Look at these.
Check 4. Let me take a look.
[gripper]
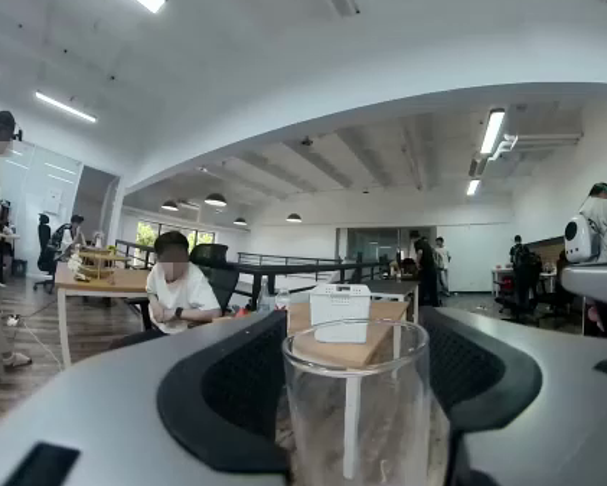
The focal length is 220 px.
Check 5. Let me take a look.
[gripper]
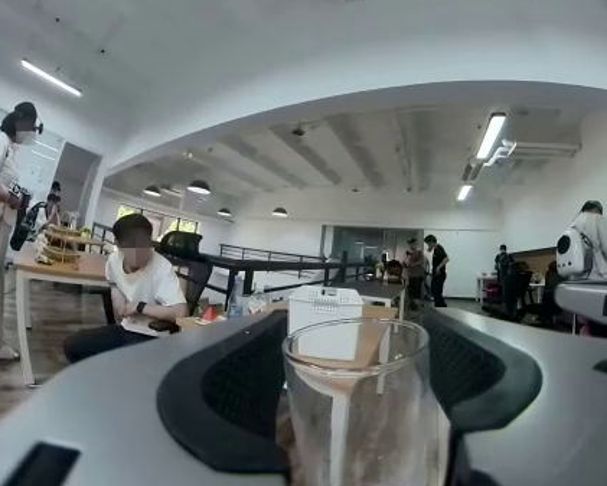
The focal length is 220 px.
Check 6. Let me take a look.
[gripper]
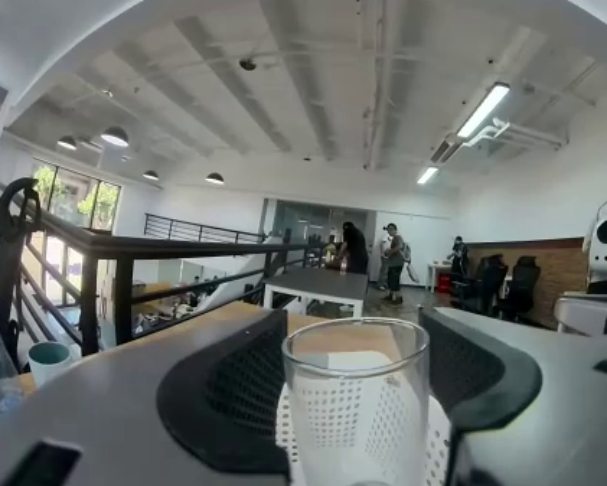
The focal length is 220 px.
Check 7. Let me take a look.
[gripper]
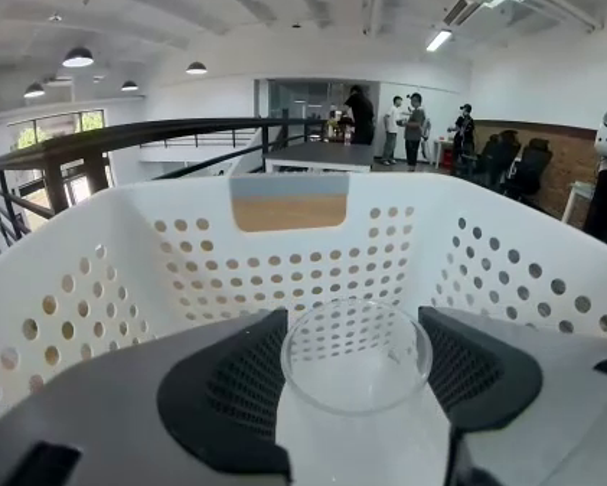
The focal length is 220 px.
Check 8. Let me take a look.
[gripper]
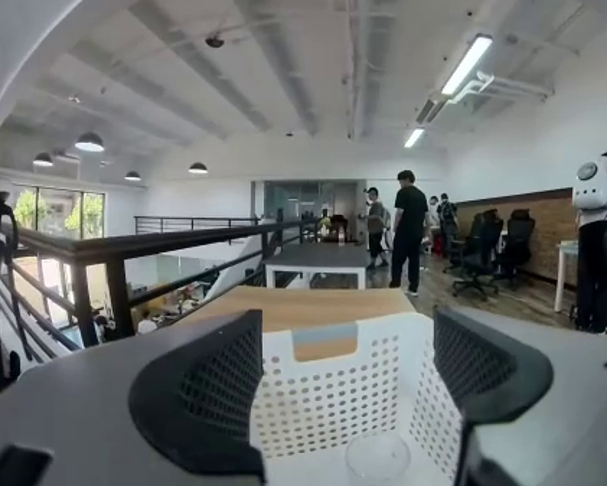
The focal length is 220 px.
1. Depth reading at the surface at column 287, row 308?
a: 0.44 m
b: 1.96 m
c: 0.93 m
c: 0.93 m
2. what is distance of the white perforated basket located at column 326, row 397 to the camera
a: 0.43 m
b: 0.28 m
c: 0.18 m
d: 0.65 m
b: 0.28 m
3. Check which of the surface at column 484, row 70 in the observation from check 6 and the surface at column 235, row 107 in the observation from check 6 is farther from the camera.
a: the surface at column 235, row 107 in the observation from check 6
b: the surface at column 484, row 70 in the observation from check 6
a: the surface at column 235, row 107 in the observation from check 6
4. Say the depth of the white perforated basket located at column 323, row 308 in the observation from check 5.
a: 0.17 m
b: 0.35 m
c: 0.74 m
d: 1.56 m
c: 0.74 m
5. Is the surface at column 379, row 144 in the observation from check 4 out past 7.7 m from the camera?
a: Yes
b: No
b: No
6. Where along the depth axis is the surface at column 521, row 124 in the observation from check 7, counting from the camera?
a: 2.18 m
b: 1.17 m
a: 2.18 m
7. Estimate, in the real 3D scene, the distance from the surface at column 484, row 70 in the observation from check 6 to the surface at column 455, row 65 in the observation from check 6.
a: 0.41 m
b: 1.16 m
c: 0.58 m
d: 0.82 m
a: 0.41 m
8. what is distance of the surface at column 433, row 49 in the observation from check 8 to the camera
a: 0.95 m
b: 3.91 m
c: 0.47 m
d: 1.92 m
d: 1.92 m
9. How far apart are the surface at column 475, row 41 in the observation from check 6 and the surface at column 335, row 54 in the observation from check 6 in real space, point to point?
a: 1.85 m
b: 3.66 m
a: 1.85 m
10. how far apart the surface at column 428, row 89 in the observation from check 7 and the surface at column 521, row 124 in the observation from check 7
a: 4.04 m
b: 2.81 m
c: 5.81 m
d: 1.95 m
b: 2.81 m
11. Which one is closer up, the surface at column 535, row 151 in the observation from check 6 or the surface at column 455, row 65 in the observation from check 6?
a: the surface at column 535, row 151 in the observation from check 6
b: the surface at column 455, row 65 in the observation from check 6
b: the surface at column 455, row 65 in the observation from check 6
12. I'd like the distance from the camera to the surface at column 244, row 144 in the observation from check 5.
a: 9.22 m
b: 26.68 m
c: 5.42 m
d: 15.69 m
c: 5.42 m
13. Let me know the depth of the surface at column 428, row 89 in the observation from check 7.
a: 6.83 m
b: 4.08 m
b: 4.08 m
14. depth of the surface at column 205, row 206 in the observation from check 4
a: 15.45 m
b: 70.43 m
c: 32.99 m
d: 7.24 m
d: 7.24 m
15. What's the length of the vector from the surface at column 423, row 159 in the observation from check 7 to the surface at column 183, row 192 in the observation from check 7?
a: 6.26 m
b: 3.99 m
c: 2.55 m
a: 6.26 m
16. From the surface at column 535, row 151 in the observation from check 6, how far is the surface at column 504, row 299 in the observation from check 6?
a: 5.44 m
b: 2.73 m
b: 2.73 m
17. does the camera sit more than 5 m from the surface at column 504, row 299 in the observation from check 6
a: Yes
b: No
b: No
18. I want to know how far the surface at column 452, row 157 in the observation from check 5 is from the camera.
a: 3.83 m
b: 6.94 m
a: 3.83 m
